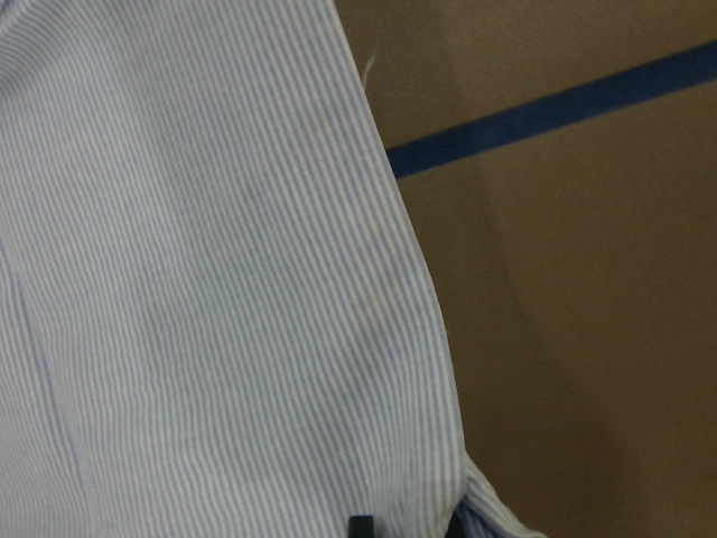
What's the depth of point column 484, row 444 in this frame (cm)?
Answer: ~16.7 cm.
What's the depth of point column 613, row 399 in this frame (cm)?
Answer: ~15.7 cm.
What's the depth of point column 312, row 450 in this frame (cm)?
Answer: ~17.6 cm.
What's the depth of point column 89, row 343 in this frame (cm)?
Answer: ~19.6 cm.
